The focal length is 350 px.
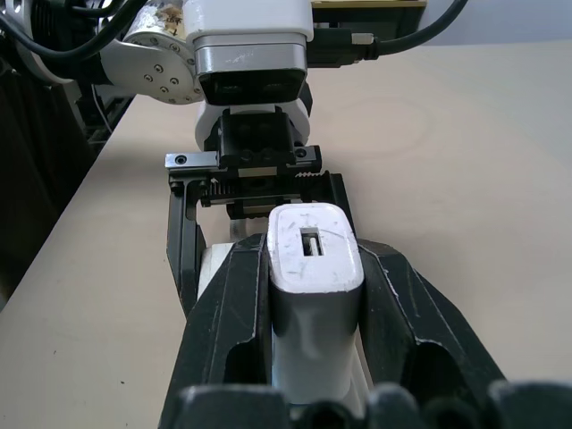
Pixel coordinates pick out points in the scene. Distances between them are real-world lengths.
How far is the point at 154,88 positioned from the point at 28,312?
0.154 m

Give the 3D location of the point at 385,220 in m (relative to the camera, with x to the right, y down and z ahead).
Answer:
(0.068, 0.004, 0.231)

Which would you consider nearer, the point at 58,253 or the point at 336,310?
the point at 336,310

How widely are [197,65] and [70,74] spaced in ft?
0.555

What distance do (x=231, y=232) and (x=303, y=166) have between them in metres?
0.079

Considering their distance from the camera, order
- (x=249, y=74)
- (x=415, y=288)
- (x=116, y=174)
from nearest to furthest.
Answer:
(x=415, y=288) → (x=249, y=74) → (x=116, y=174)

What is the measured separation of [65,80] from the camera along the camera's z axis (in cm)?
25.3

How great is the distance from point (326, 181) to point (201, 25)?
0.091 m

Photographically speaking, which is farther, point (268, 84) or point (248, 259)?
point (268, 84)

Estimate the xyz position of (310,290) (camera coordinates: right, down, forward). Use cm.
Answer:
(0.6, 1.7, 7.7)

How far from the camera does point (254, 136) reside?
16.7 centimetres

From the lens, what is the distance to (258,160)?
0.164m

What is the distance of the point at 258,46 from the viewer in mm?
122

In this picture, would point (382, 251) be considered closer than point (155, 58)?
Yes

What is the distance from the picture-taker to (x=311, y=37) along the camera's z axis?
0.128 m

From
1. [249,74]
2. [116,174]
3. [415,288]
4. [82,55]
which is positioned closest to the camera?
[415,288]

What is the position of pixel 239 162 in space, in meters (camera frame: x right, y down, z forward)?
(-0.019, -0.024, 0.163)

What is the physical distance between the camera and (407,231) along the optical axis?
0.222 metres

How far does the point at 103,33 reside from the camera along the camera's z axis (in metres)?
0.154

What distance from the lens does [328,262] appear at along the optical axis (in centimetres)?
8.3

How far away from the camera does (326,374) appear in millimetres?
90

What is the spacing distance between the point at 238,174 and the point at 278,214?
7.8 centimetres

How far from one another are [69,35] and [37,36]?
21 mm
